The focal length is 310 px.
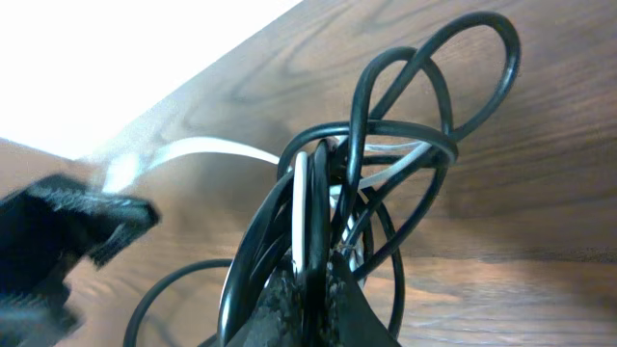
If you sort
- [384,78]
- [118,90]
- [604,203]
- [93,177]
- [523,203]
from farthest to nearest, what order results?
[93,177] > [118,90] > [384,78] > [523,203] > [604,203]

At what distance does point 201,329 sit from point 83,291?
330mm

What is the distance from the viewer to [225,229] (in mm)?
328

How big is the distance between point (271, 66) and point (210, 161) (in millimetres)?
140

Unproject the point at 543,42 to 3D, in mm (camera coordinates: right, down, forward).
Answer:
(150, -82, 196)

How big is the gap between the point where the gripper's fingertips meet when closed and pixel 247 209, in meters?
0.230

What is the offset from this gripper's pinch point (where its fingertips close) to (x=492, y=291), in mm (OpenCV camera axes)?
(101, 30, 73)

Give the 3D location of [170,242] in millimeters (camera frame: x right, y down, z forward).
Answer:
(-168, 88, 387)

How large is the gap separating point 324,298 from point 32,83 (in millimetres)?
753

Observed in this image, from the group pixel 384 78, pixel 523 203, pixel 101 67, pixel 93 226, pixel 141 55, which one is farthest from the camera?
pixel 101 67

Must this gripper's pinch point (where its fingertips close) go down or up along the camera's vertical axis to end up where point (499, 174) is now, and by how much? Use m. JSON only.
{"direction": "up", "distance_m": 0.033}

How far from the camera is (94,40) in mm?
474

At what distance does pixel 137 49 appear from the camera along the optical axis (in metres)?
0.484

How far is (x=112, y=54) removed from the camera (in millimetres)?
499

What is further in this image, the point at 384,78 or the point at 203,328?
the point at 203,328

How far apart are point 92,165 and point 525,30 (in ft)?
2.687

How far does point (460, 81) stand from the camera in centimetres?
22.2

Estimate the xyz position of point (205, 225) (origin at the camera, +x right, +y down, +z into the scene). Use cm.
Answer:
(-11.3, 6.0, 35.4)

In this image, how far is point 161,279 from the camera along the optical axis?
371 millimetres

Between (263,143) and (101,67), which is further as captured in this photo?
(101,67)

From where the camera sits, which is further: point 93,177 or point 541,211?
point 93,177

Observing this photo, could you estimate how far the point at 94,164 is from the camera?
0.701 meters

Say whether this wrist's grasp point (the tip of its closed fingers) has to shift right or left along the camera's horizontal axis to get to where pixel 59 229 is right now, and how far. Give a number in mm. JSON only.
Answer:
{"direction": "left", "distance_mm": 159}

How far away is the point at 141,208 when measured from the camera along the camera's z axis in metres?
0.182

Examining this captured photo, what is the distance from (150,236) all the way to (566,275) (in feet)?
1.423

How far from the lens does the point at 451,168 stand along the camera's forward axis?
20.4 cm

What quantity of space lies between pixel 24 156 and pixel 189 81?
0.594 meters
